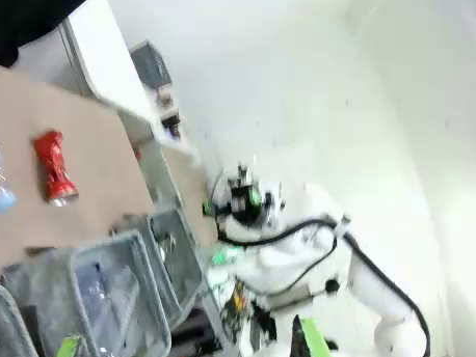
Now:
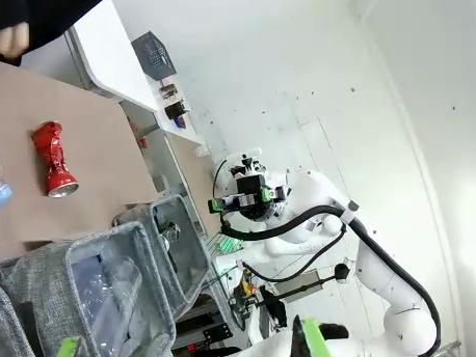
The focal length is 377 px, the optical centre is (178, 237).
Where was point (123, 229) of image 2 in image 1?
[122, 238]
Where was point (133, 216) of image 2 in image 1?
[131, 226]
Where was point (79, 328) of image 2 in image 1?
[80, 330]
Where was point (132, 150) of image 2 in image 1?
[129, 161]
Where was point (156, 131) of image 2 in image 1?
[151, 143]
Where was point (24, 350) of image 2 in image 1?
[27, 351]
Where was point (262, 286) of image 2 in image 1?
[253, 301]
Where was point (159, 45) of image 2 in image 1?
[156, 53]
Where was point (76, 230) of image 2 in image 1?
[75, 238]
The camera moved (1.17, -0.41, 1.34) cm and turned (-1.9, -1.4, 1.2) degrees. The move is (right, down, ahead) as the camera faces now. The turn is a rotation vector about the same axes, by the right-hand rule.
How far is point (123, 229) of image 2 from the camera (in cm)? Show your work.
Same point in image 1: (122, 238)
Lens distortion: small
Without the rotation = (122, 238) rotated by (1.9, 1.4, -1.2) degrees = (131, 227)
Shift in x = 131 − 123 = 8 px, too small to triangulate
Depth by eye ≈ 57.2 cm
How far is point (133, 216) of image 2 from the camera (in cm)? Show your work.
Same point in image 1: (131, 226)
Lens distortion: small
Without the rotation = (131, 226) rotated by (1.9, 1.4, -1.2) degrees = (140, 214)
Shift in x = 140 − 133 = 7 px, too small to triangulate
Depth by eye ≈ 74.8 cm
